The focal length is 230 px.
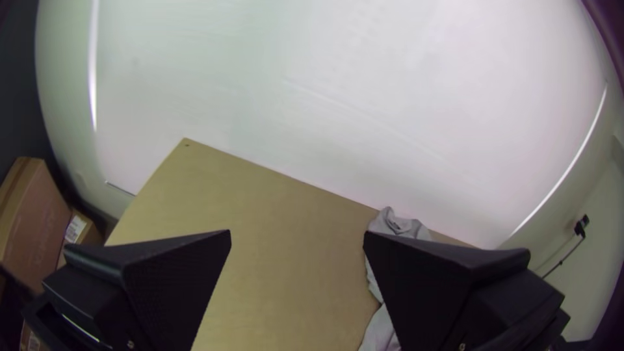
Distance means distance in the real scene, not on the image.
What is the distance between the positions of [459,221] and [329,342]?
0.664m

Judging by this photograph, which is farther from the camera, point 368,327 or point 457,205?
point 457,205

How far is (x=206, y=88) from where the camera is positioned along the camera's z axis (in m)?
0.458

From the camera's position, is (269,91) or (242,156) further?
(242,156)

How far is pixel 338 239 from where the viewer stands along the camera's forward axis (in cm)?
49.4

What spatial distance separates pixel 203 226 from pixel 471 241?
3.361 ft

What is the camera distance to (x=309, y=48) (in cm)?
39.2

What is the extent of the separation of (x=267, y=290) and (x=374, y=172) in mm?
393

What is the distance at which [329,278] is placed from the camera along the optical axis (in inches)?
16.25

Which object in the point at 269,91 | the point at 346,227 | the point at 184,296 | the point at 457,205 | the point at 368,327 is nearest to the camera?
the point at 184,296

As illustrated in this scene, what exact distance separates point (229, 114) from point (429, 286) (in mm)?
520

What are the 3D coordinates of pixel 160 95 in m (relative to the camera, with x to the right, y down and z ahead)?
(-0.351, -0.212, 0.468)

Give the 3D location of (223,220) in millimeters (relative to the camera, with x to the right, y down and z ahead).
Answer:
(-145, 82, 418)

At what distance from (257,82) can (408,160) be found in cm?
41.8

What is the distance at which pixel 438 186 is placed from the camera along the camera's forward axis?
0.579 meters

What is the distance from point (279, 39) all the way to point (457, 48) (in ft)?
1.280

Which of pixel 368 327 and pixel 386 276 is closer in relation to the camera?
pixel 386 276

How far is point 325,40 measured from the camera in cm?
37.9

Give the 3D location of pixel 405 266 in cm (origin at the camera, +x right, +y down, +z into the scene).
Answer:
(3.8, 3.1, 6.8)

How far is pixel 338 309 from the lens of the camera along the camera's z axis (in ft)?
1.203

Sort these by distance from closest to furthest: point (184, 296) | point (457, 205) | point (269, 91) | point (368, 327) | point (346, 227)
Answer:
1. point (184, 296)
2. point (368, 327)
3. point (269, 91)
4. point (346, 227)
5. point (457, 205)

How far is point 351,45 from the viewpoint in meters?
0.380

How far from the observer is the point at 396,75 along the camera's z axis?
406 mm
